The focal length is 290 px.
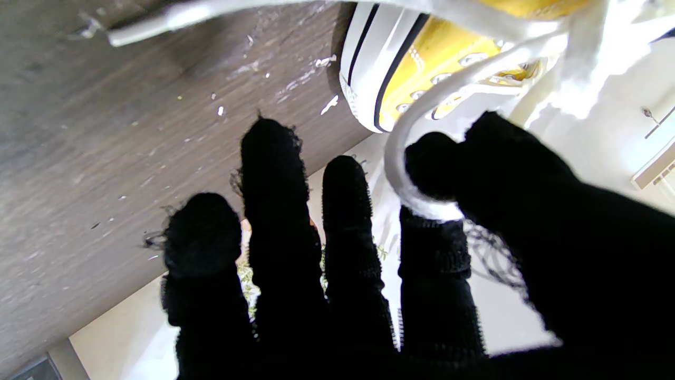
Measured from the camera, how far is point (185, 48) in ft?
0.31

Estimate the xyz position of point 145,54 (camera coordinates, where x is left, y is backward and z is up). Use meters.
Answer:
(0.059, -0.089, 0.043)

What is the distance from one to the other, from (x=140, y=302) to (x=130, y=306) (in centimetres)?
1.5

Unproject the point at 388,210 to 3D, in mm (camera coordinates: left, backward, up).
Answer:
(-92, -498, -27)

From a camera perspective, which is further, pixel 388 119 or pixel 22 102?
pixel 388 119

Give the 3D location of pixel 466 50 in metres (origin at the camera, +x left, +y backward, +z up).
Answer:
(-0.057, -0.123, 0.062)

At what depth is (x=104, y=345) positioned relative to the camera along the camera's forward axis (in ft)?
1.39

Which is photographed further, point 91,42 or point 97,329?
point 97,329

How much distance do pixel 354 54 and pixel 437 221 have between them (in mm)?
101

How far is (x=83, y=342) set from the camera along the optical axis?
0.42m

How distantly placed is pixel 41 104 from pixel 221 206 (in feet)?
0.20

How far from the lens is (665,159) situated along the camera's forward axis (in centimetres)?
54.0

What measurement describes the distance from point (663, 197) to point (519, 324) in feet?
1.24

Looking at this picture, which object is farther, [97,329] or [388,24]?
[97,329]

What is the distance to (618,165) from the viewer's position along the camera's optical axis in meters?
0.53

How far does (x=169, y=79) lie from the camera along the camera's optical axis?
104 mm

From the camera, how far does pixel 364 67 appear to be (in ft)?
0.50

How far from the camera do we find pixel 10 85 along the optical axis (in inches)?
2.82

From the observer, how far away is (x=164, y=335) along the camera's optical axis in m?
0.43

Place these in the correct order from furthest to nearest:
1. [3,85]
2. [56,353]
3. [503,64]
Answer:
1. [56,353]
2. [503,64]
3. [3,85]

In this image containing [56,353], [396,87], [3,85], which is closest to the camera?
[3,85]

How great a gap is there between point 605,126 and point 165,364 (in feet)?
2.82

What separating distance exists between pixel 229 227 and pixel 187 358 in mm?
42
